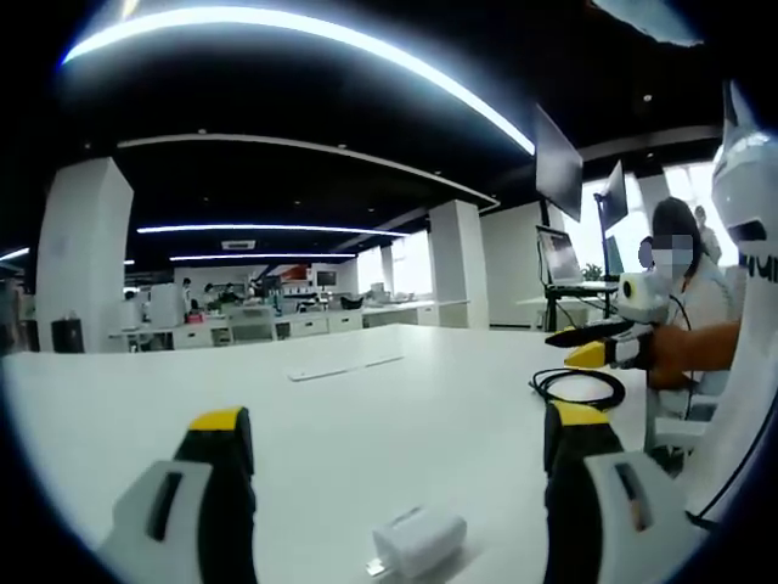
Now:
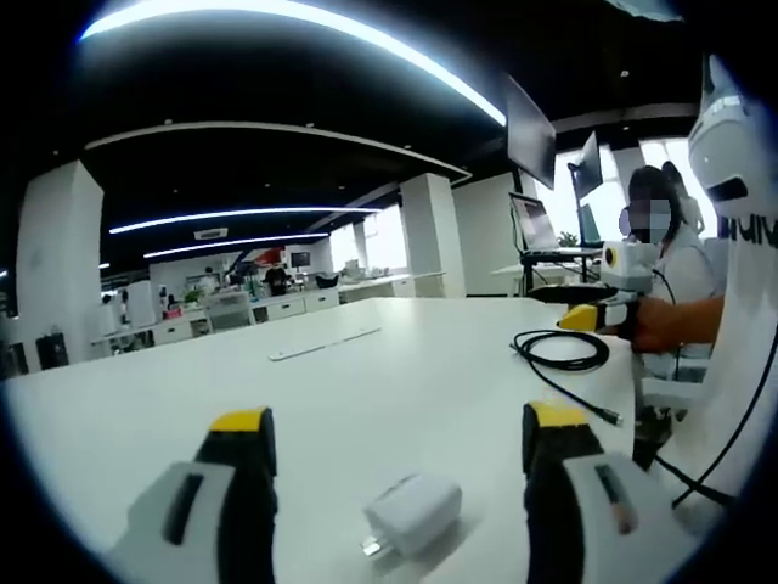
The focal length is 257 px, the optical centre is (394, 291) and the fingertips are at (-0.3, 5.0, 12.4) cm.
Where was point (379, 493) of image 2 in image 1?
[388, 521]
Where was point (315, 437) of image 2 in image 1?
[328, 460]
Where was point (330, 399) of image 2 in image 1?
[346, 425]
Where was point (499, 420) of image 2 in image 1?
[511, 458]
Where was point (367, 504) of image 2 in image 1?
[376, 528]
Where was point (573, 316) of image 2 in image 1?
[585, 353]
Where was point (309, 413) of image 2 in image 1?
[323, 436]
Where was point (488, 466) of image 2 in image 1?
[495, 501]
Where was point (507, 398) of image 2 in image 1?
[522, 436]
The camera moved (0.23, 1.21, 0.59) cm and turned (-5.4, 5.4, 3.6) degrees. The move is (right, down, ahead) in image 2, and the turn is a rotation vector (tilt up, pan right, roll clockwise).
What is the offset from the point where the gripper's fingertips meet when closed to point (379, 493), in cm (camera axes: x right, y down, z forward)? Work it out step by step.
Same point in image 1: (388, 521)
Lens distortion: too large to triangulate
Depth ≈ 14.4 cm
Right of the camera ≈ -1.1 cm
Down from the camera ≈ 14.7 cm
Offset = (right, down, depth) − fingertips = (-1.1, 14.7, 14.4) − (-0.3, 5.0, 12.4) = (-0.8, 9.7, 2.0) cm
Between the fingers? no
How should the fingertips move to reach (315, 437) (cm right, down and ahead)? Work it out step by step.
Same point in image 1: (328, 460)
Lens distortion: too large to triangulate
Depth ≈ 22.3 cm
Right of the camera ≈ -8.1 cm
Down from the camera ≈ 14.9 cm
Offset = (right, down, depth) − fingertips = (-8.1, 14.9, 22.3) − (-0.3, 5.0, 12.4) = (-7.8, 9.9, 9.9) cm
Between the fingers? no
